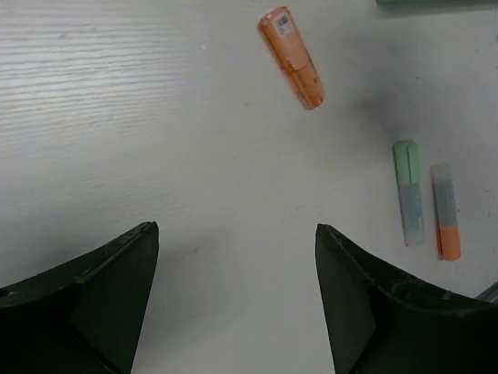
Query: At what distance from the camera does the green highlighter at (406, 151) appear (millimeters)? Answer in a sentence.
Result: From the viewpoint of this photo, the green highlighter at (406, 151) is 368 millimeters away.
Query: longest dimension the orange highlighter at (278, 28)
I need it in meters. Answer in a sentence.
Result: The length of the orange highlighter at (278, 28) is about 0.08 meters.
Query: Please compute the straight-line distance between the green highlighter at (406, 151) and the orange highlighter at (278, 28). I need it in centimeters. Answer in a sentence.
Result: In the real scene, the green highlighter at (406, 151) and the orange highlighter at (278, 28) are separated by 19 centimeters, point to point.
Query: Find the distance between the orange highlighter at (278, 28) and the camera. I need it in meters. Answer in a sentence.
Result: The camera is separated from the orange highlighter at (278, 28) by 0.28 meters.
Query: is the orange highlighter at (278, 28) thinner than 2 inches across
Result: yep
